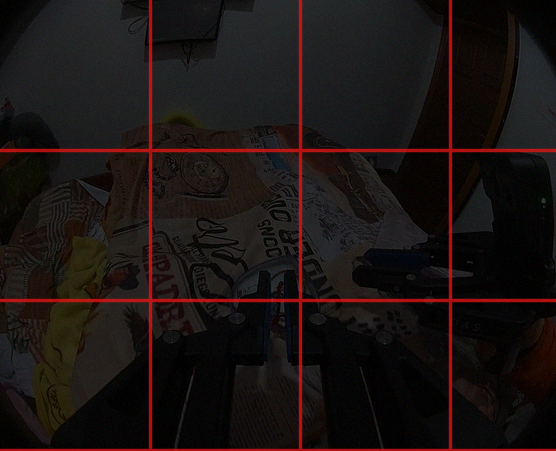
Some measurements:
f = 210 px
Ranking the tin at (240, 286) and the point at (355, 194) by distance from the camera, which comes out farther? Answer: point at (355, 194)
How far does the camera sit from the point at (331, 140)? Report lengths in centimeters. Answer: 69.8
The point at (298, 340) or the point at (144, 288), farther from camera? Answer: point at (144, 288)
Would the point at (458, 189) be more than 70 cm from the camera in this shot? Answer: Yes.
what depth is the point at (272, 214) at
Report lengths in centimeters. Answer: 36.0
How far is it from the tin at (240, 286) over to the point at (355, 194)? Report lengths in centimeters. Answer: 43.6
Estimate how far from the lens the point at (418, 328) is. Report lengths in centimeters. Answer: 19.8
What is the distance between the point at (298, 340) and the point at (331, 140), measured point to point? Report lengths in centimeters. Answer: 73.3
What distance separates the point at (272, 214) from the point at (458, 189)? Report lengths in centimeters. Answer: 184.8
